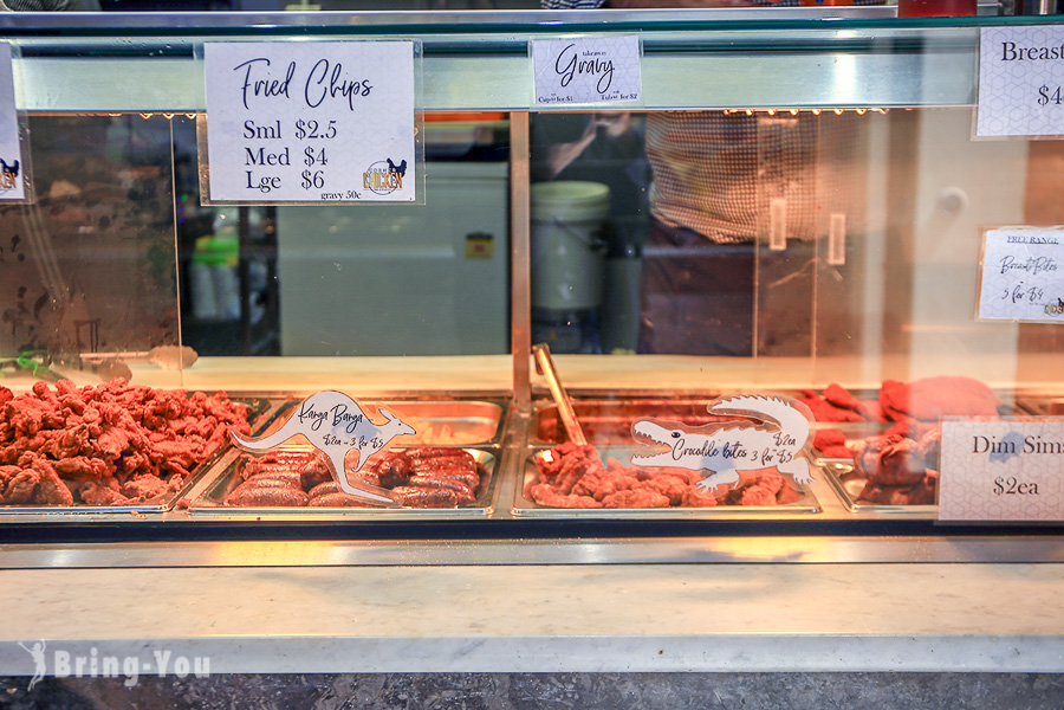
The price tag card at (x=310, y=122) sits 1.35 metres from the camera.
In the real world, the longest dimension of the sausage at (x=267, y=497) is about 0.09 metres.
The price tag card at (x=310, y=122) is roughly 0.21 metres across.
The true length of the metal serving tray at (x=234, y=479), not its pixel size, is 0.35 metres.
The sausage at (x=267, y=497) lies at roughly 1.44 metres from the camera.
